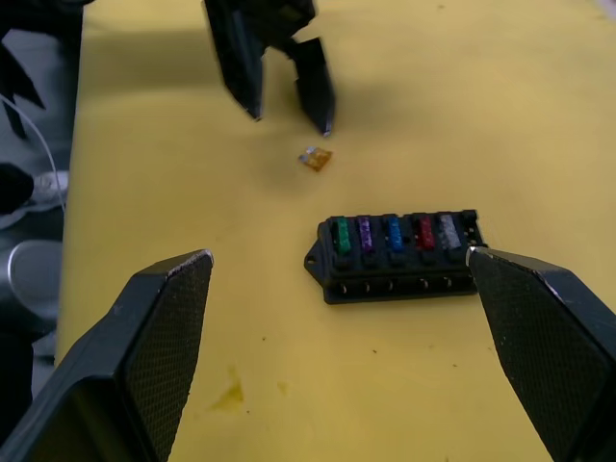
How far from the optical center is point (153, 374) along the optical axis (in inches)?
2.53

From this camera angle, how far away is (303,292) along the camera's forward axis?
8.77 inches

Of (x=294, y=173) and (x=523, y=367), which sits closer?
(x=523, y=367)

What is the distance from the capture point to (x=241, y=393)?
190 millimetres

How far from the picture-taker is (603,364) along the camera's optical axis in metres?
0.057

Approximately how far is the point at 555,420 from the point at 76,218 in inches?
10.66

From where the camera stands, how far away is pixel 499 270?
0.289 ft

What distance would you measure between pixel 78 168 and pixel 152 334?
0.249 m

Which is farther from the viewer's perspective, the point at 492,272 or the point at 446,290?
the point at 446,290

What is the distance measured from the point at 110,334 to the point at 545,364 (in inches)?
3.15

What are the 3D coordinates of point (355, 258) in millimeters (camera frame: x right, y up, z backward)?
(25, -16, -203)

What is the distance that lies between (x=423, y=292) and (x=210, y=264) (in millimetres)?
147

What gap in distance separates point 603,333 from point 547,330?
10mm

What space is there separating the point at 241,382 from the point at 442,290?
0.123m

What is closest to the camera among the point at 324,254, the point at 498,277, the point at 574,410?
the point at 574,410

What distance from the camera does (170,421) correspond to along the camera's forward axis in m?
0.072

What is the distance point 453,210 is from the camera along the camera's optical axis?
25.1 cm

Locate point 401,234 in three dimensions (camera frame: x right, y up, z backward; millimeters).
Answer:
(53, -3, -211)

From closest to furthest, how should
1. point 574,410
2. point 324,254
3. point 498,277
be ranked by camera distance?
point 574,410
point 498,277
point 324,254

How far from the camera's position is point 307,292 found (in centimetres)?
22.3

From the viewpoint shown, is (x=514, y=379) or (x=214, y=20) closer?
(x=514, y=379)

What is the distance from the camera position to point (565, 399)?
0.214 feet

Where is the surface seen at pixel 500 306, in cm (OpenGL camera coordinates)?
(4.6, -1.9, -8.8)
